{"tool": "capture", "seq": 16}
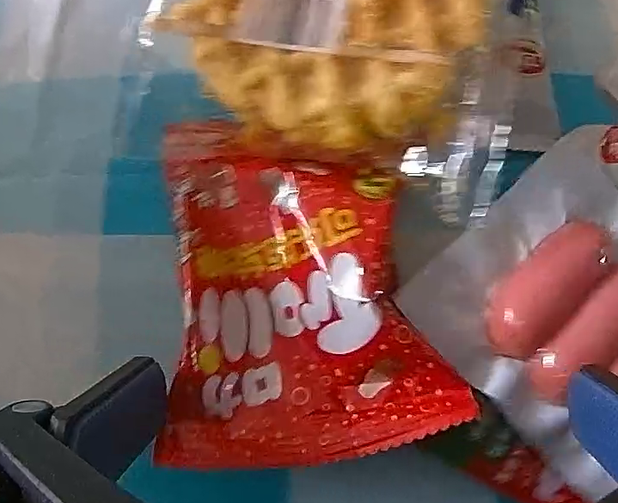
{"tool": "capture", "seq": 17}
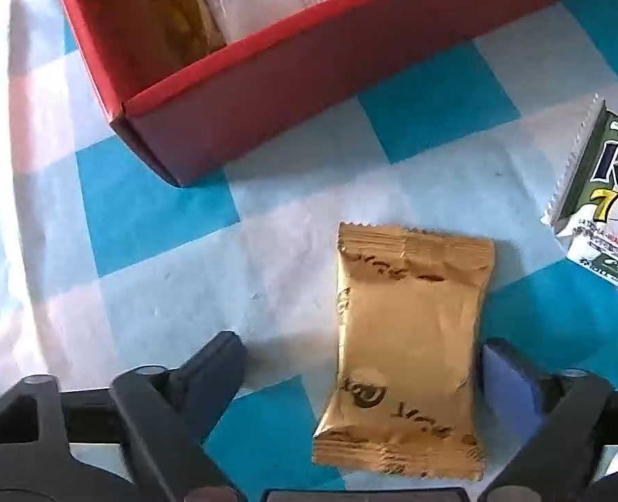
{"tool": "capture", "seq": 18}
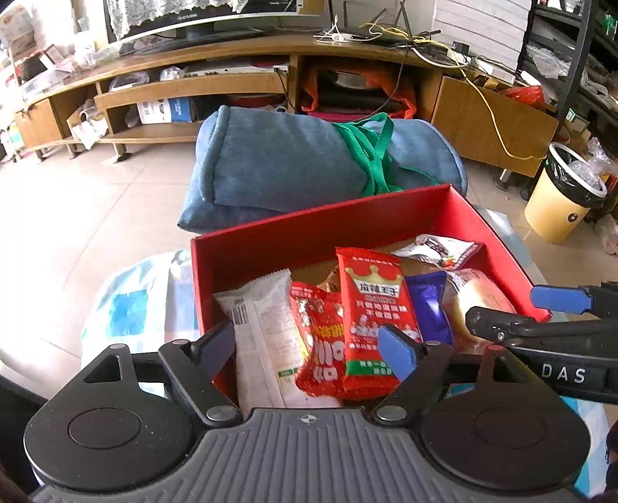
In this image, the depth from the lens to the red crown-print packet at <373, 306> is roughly 205 mm.
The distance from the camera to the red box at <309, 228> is 271 mm.
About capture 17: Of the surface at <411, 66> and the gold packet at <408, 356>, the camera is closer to the gold packet at <408, 356>.
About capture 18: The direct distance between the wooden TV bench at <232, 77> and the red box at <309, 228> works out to 624 mm.
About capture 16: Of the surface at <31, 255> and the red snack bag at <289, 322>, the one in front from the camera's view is the red snack bag at <289, 322>.
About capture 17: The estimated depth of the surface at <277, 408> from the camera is 155 mm.
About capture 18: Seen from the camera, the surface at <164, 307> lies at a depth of 269 mm.
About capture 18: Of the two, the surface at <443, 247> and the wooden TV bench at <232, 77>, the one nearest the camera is the surface at <443, 247>.
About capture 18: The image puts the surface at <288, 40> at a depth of 648 mm.
